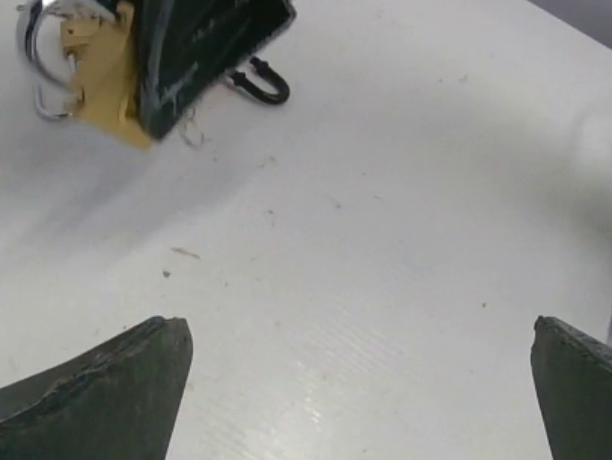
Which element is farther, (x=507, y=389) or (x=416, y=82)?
(x=416, y=82)

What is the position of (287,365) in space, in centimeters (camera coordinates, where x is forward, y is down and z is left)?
(28.6, 6.6, 0.9)

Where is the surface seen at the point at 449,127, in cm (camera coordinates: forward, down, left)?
(43.8, -7.6, -10.8)

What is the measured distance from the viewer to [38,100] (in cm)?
34.7

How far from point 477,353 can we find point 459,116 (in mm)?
204

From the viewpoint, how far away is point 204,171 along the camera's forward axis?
1.147 feet

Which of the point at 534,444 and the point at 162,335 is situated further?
the point at 534,444

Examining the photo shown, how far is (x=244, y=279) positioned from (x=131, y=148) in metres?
0.10

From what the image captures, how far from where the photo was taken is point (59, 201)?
312 millimetres

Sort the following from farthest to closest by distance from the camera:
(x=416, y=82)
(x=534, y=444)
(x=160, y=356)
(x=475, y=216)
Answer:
(x=416, y=82) > (x=475, y=216) > (x=534, y=444) > (x=160, y=356)

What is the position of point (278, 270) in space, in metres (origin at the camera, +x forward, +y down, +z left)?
(0.319, 0.022, 0.014)

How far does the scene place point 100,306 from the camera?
28.2 centimetres

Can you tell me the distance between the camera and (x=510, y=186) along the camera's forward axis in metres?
0.41

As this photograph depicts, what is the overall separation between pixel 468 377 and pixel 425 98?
0.23 meters

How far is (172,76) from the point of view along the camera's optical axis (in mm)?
246

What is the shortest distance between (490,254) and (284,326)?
0.489 ft

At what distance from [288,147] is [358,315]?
12.5 centimetres

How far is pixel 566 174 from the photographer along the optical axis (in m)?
0.44

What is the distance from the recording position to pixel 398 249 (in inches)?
13.80

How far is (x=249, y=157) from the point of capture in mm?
366

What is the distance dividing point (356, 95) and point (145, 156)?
16.3 centimetres

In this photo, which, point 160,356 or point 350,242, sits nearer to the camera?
point 160,356

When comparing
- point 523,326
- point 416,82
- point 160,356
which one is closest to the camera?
point 160,356
